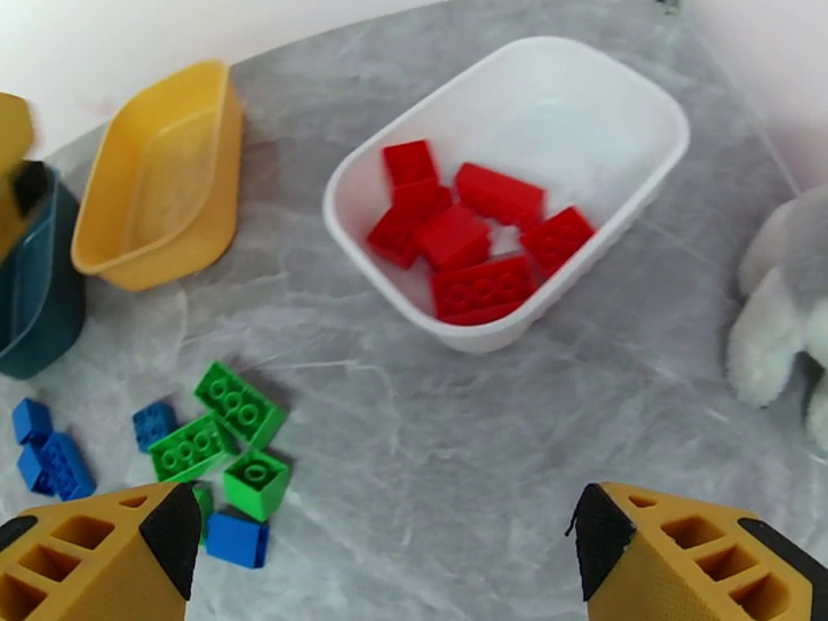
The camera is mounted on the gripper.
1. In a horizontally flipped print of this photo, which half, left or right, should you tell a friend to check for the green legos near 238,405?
right
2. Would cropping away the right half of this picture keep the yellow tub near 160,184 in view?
yes
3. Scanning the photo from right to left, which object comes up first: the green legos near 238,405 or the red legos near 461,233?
the red legos
